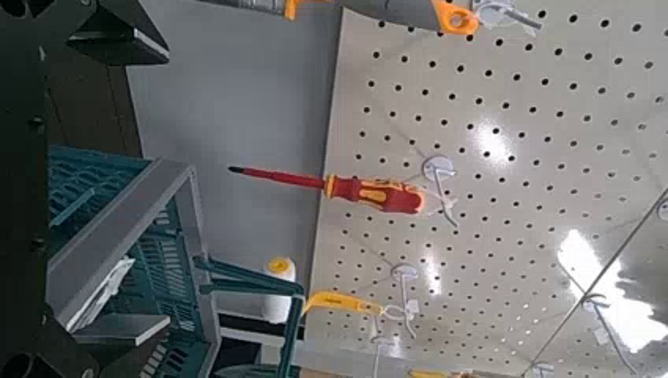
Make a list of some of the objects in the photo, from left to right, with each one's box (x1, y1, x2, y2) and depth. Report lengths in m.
1. teal plastic basket: [49, 146, 210, 378]; 0.273 m
2. orange handled tool: [230, 167, 425, 214]; 0.343 m
3. white bottle: [263, 257, 296, 324]; 0.432 m
4. metal pegboard hook: [392, 263, 419, 339]; 0.499 m
5. metal pegboard hook: [422, 154, 458, 228]; 0.406 m
6. orange handled tool: [432, 0, 479, 35]; 0.263 m
7. metal pegboard hook: [581, 293, 638, 375]; 0.495 m

